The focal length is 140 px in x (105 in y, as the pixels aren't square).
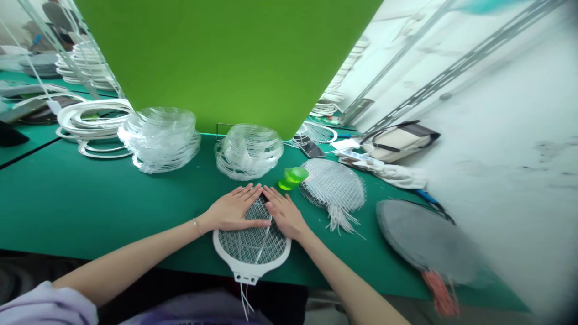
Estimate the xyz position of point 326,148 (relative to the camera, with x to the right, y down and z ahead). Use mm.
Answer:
(146, -82, 703)

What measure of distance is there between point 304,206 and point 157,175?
0.45 m

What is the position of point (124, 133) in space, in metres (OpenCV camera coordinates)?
(-0.368, -0.092, 0.226)

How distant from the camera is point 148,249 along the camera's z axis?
6.80 inches

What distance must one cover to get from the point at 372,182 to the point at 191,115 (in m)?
0.69

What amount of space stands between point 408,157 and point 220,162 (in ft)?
2.35

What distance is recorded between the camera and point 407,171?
0.68 metres

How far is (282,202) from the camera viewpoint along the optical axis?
1.210ft

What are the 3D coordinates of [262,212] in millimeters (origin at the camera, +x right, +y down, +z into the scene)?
(-63, 165, 352)

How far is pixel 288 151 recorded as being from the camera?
0.64m

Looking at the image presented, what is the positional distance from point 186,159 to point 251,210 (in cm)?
27.3

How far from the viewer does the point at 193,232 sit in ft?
0.73

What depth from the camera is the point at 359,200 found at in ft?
1.62

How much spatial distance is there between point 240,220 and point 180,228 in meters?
0.12

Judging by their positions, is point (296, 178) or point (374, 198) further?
point (374, 198)

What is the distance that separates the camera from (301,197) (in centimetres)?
45.1

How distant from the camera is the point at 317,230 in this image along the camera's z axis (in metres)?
0.40

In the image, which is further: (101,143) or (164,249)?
(101,143)

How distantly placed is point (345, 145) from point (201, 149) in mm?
611

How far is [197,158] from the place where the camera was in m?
0.41
